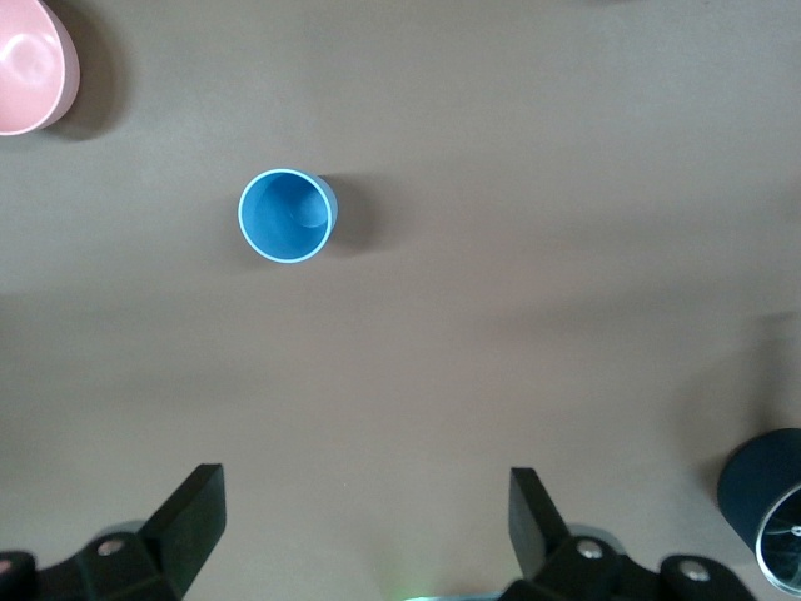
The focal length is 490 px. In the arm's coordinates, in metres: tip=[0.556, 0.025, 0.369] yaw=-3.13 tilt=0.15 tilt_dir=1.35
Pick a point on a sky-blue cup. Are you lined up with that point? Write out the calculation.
Sky-blue cup: at (288, 205)
Spot straight below the gripper: (402, 266)
Offset right in the image ~ -0.116 m
Offset up in the image ~ 0.066 m
Image right, in the arm's axes = (cos(yaw), sin(yaw)) = (cos(-3.13), sin(-3.13)) = (-1.000, -0.012)
Image up, in the arm's axes = (-sin(yaw), cos(yaw)) = (0.012, -1.000)
Move = offset right * image right + offset up * image up = -0.116 * (-1.000, -0.012) + 0.066 * (0.012, -1.000) = (0.117, -0.065) m
New position = tip + move = (0.556, 0.025) + (0.117, -0.065) = (0.673, -0.040) m
Distance to move = sqrt(0.117**2 + (-0.065)**2) = 0.134 m
Lined up (within 0.02 m)? 0.134 >= 0.02, so no
